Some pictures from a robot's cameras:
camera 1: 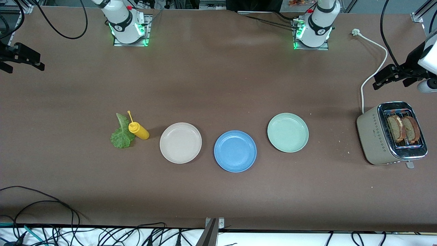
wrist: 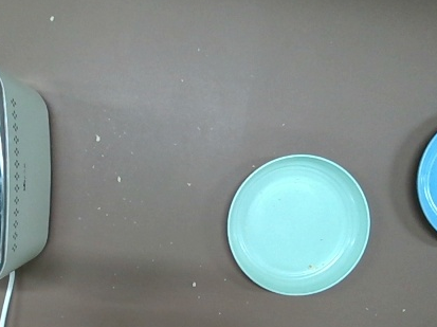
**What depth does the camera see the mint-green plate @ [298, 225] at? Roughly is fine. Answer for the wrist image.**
581 mm

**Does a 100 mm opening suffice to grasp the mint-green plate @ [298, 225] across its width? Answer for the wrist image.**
No

